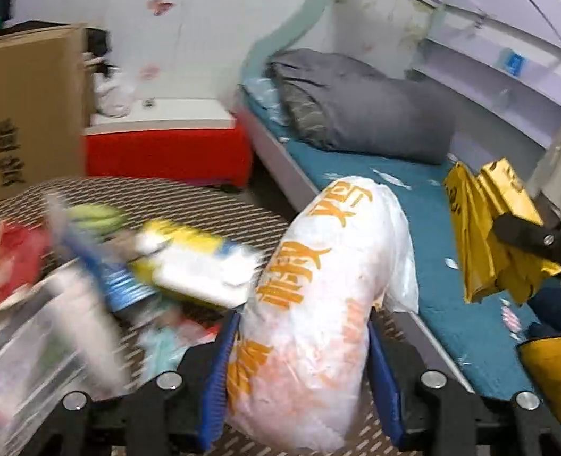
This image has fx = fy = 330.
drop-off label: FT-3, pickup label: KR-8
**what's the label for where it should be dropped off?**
it's FT-3

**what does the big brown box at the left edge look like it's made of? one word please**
cardboard

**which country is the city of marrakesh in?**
it's in morocco

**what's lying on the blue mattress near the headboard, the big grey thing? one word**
pillow

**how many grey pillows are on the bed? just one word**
one

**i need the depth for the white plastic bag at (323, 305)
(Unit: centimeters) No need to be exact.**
The white plastic bag at (323, 305) sits about 9 cm away.

